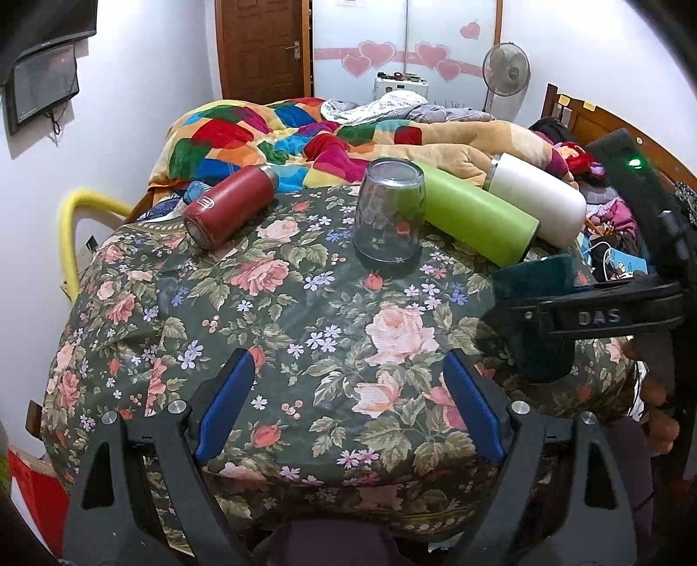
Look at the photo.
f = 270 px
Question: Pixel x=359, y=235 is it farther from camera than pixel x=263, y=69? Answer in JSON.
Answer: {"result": false}

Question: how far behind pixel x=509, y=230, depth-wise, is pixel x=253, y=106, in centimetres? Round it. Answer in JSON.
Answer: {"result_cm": 55}

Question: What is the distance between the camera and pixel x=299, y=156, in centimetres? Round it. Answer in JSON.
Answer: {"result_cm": 69}

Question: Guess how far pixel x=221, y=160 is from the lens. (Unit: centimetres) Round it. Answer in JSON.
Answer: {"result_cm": 54}

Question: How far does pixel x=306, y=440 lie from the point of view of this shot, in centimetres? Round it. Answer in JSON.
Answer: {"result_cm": 16}

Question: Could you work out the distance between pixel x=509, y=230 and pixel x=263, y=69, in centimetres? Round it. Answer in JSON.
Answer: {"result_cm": 281}

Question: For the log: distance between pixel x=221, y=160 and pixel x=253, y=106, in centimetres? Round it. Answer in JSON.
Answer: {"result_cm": 41}

